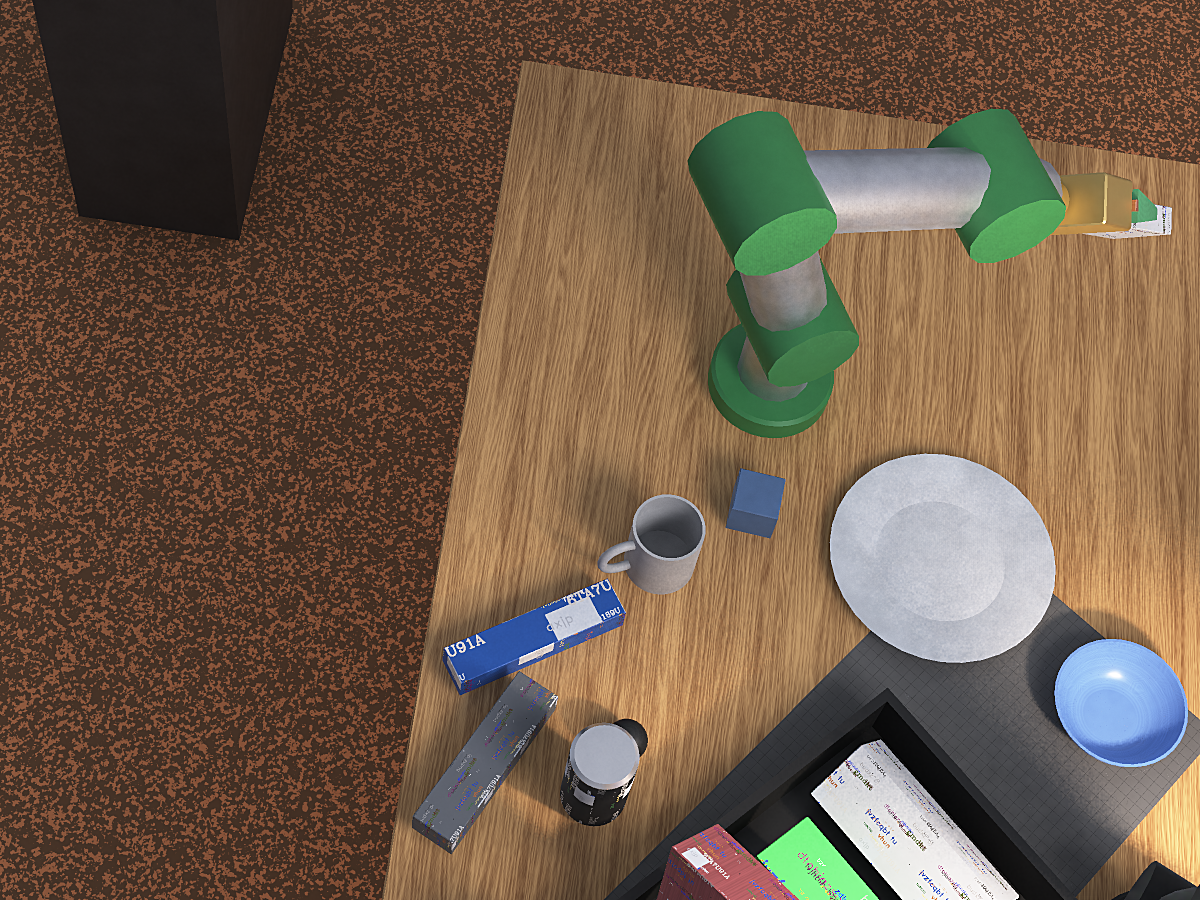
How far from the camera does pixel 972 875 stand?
2003mm

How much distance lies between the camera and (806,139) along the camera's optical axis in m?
2.50

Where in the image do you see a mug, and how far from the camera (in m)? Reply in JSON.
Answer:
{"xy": [660, 545], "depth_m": 2.234}

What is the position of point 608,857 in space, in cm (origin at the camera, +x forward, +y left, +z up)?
(207.8, -0.8, -39.8)

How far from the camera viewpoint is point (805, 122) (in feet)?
8.24

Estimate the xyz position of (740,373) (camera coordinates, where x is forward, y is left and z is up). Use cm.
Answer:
(229.5, -15.2, 8.3)

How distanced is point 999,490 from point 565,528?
1.546 feet

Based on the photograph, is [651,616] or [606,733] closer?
[606,733]

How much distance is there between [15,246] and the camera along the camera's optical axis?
3.18 metres

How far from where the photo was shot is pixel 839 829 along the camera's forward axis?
83.08 inches

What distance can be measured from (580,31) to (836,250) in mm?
1171

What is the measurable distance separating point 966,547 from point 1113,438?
22.8cm

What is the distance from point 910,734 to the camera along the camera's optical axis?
2099 mm

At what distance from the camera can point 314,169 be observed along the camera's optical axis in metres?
3.29

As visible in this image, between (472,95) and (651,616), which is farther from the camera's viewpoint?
(472,95)

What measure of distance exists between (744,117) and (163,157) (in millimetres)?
1350

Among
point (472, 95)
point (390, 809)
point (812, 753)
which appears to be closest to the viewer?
point (812, 753)

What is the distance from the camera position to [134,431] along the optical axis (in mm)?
3058
